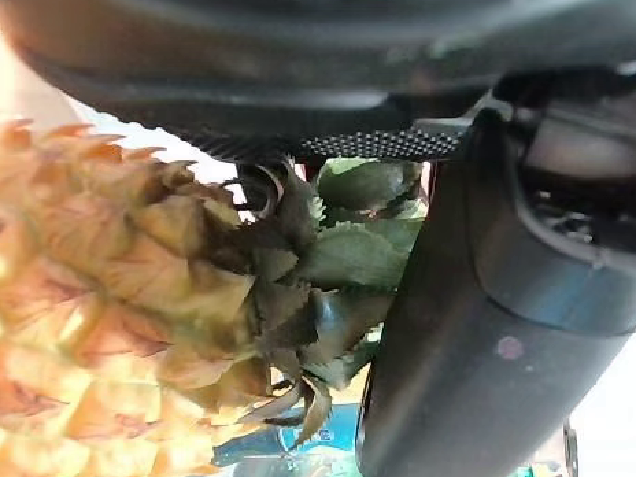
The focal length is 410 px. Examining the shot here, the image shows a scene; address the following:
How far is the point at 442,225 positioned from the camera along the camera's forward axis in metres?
0.061

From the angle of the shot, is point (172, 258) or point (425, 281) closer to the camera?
point (425, 281)

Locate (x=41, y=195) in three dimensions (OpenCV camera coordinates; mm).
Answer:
(-50, -7, 82)

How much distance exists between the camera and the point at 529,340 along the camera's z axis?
5.1cm

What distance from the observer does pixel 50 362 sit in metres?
0.075

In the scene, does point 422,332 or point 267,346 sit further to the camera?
point 267,346

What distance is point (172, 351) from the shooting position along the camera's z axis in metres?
0.081

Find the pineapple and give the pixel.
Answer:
[56, 333]

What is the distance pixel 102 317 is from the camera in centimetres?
7.8

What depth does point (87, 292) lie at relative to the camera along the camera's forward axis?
3.06 inches

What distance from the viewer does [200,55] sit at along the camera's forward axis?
0.177 ft

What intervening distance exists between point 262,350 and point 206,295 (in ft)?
0.051

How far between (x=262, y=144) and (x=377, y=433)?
0.057 metres

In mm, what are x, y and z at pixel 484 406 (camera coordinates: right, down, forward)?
(25, 26, 59)

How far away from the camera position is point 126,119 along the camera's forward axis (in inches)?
2.72

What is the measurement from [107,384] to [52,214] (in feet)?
0.106

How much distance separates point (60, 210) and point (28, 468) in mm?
47
